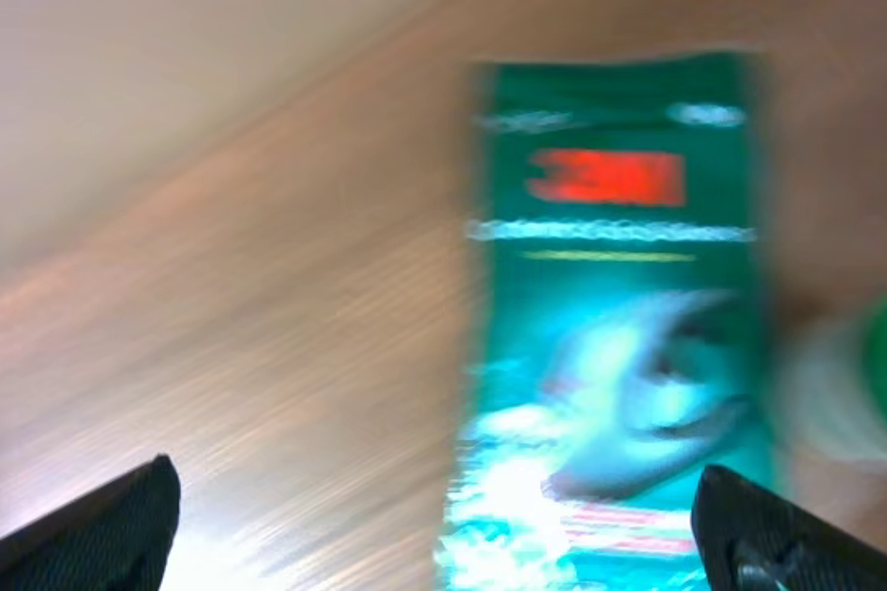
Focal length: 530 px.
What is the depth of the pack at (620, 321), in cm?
24.4
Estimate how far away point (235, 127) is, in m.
0.338
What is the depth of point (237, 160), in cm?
33.3
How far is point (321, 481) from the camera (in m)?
0.267
